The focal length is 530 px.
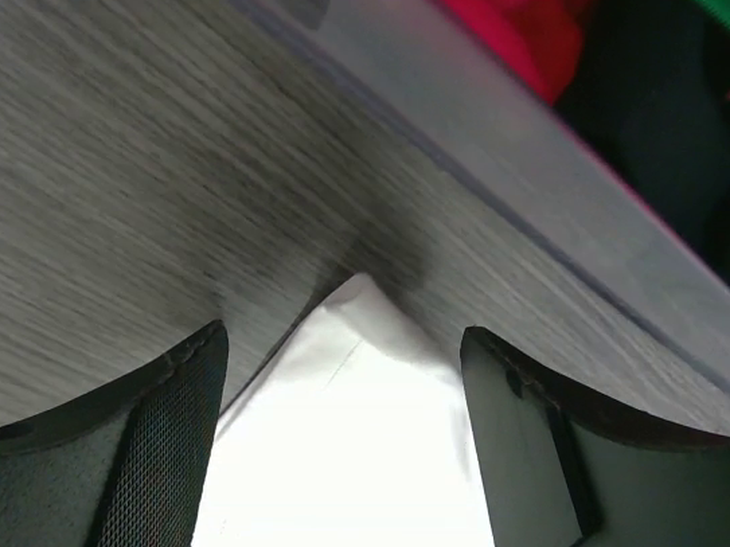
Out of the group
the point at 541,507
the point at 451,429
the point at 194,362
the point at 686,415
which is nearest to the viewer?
the point at 541,507

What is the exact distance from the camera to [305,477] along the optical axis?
0.18m

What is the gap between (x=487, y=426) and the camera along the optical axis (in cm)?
12.6

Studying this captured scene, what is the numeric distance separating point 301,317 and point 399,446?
66mm

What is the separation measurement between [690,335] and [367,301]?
86mm

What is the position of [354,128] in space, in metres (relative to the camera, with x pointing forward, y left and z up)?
(0.144, 0.003, 0.039)

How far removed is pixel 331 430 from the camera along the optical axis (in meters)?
0.18

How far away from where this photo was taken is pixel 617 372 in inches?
8.26

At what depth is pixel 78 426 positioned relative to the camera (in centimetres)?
7.9

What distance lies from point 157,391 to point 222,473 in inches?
3.45

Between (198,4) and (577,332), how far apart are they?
0.16m

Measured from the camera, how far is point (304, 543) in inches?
7.62

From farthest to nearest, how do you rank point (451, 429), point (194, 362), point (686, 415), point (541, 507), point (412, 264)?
point (686, 415) → point (451, 429) → point (412, 264) → point (194, 362) → point (541, 507)

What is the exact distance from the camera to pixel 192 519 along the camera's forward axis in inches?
4.61

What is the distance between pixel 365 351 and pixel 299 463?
0.05m

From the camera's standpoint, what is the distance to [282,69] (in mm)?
133

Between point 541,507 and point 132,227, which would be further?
point 132,227

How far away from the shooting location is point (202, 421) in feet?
0.41

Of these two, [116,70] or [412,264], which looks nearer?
[116,70]

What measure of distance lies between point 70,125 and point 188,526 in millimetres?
96

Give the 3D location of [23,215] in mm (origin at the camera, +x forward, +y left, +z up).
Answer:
(127, 84, 14)

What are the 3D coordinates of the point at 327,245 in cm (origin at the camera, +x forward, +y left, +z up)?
(15.4, 1.1, 0.8)
